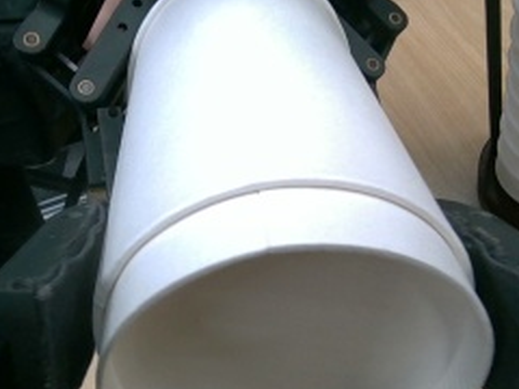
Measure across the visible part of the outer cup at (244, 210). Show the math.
Physical size ≈ 5.1 cm
Opposite edges: (111, 213), (438, 208)
Size in the image = √((438 − 111)² + (213 − 208)²) = 327 px
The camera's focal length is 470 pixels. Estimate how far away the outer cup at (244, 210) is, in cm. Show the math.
Distance = focal length × physical size ÷ size in the image = 470 × 5.1 ÷ 327 = 7.3 cm
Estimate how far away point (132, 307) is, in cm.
6.1
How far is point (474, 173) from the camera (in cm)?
28.6
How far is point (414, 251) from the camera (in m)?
0.061
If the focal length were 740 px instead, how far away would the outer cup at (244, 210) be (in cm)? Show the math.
Distance = focal length × physical size ÷ size in the image = 740 × 5.1 ÷ 327 = 11.5 cm
